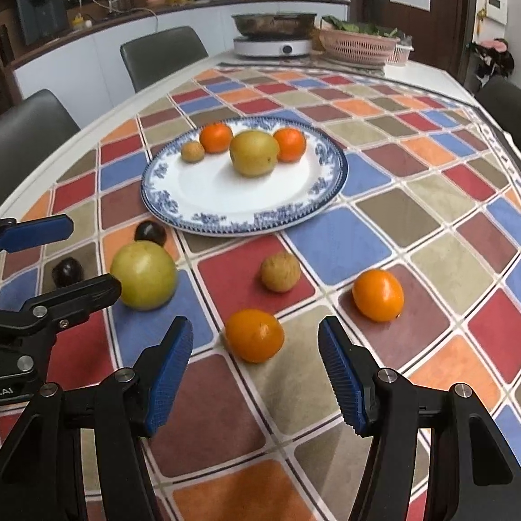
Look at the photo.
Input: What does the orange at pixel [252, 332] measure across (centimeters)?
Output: approximately 3.3 centimeters
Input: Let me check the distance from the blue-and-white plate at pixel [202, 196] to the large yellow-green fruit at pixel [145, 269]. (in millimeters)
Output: approximately 115 millimeters
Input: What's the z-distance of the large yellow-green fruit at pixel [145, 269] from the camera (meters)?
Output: approximately 0.166 meters
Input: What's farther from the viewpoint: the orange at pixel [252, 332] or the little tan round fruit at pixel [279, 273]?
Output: the little tan round fruit
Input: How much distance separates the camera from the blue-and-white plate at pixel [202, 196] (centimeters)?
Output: approximately 26.0 centimeters
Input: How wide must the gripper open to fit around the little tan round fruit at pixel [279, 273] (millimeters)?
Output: approximately 27 millimeters
